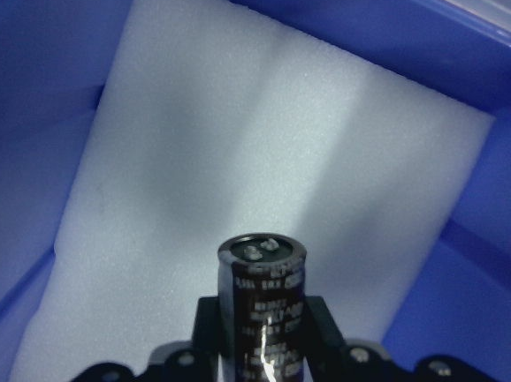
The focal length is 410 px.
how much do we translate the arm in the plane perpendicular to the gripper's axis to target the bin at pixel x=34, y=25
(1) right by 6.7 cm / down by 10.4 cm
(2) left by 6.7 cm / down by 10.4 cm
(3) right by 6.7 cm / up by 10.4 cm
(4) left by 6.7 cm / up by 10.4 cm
(4)
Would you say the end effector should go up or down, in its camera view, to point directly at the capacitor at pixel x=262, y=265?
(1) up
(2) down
(1)
